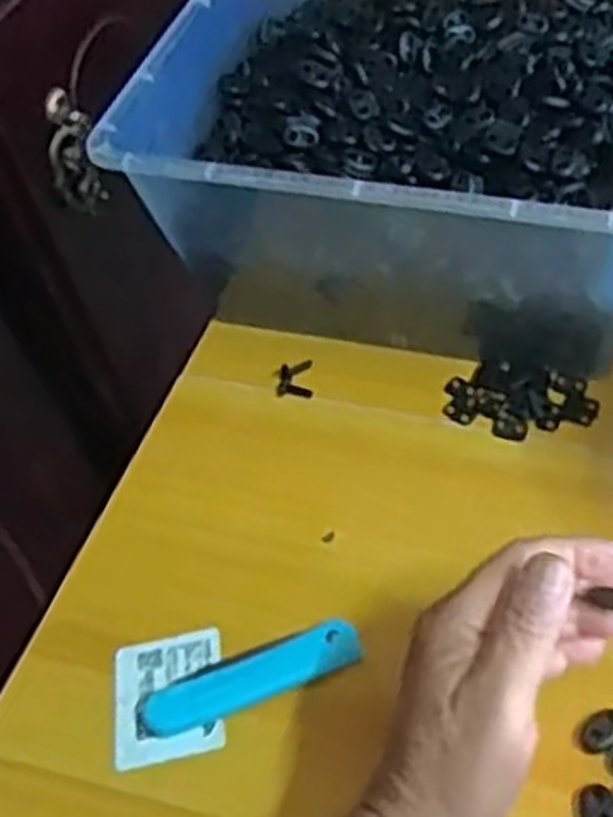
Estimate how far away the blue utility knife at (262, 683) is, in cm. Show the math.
Edge pixels: (137, 726), (358, 633)
Real size across the view ≈ 11.0 cm
Apparent size = √((358 - 137)² + (726 - 633)²) = 240 px
Focal length ≈ 1080 px
Distance = focal length × real size / apparent size = 1080 × 11.0 / 240 = 49.5 cm
